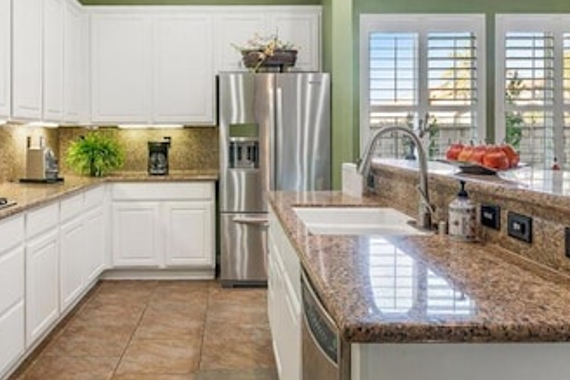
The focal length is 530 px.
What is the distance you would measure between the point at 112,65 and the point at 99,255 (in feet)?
5.60

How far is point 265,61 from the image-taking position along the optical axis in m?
4.44

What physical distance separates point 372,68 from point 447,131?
3.20ft

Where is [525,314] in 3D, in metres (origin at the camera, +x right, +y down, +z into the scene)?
(0.45, 0.23, 1.07)

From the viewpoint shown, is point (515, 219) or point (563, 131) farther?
point (563, 131)

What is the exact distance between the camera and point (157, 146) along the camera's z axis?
188 inches

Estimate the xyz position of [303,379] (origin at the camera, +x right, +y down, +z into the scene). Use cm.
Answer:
(5, 54, 159)

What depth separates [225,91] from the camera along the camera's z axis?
4340mm

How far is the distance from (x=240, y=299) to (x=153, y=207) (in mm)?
1091

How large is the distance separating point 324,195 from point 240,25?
2.32 meters

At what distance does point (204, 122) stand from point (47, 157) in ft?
4.79

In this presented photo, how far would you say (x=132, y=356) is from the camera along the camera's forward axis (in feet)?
10.1

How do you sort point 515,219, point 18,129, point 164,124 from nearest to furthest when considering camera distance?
point 515,219, point 18,129, point 164,124

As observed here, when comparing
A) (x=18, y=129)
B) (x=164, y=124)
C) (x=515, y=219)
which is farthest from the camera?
(x=164, y=124)

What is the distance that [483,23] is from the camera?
5.33 metres

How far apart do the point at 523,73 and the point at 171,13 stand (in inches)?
138

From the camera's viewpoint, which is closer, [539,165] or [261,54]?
[261,54]

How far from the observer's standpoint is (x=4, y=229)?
2.44 meters

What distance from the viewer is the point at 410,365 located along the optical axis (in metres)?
1.04

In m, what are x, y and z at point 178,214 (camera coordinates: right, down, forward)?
(-0.94, 0.20, 4.54)

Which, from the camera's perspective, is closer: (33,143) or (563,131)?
(33,143)

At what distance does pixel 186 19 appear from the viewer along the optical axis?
15.2ft

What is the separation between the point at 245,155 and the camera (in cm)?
443
